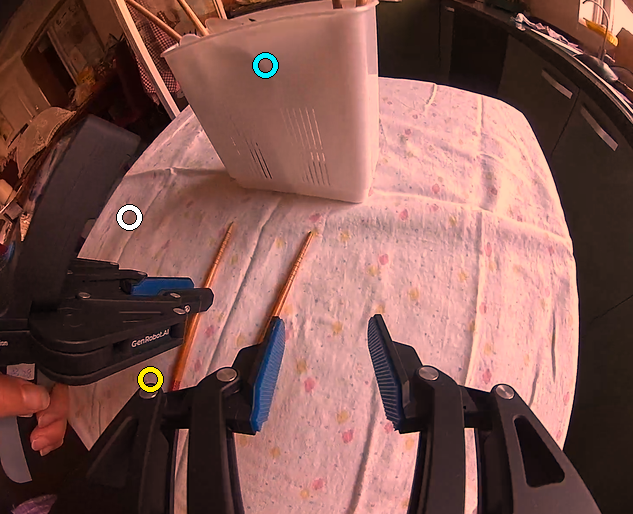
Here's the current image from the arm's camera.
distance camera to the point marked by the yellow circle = 17.5 cm
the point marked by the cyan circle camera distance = 12.0 cm
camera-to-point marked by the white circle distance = 27.8 cm
